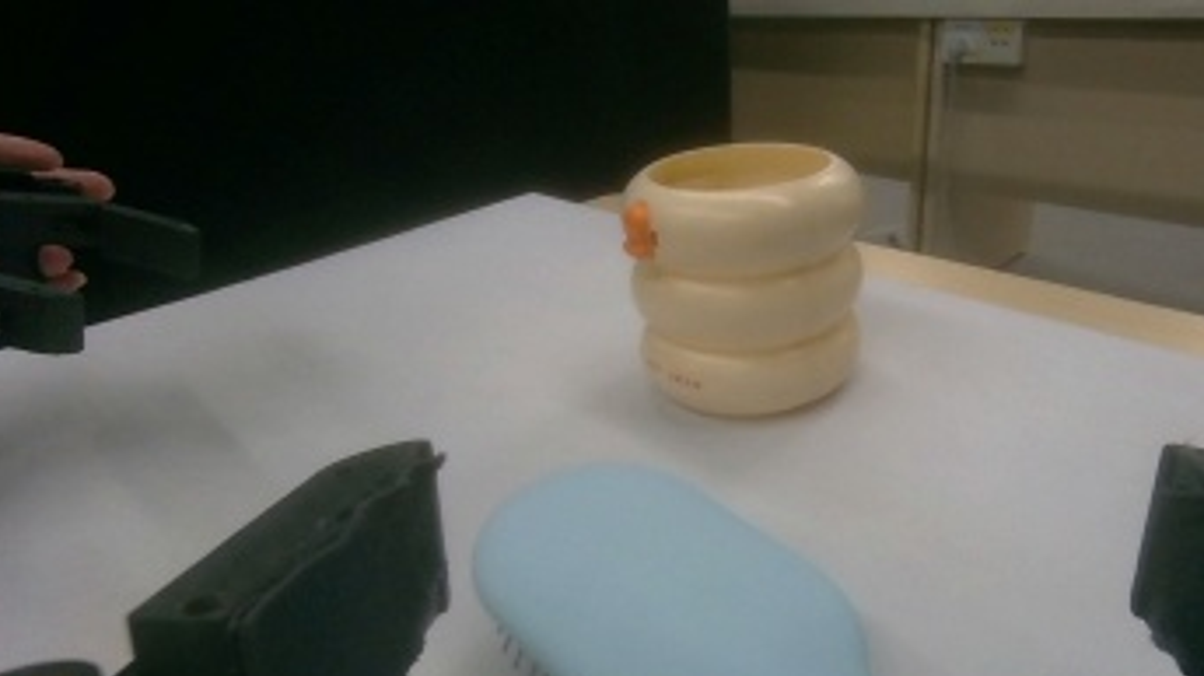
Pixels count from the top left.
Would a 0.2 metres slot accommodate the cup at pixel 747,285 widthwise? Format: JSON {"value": true}
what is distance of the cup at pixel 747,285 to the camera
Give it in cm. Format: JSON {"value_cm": 30.2}
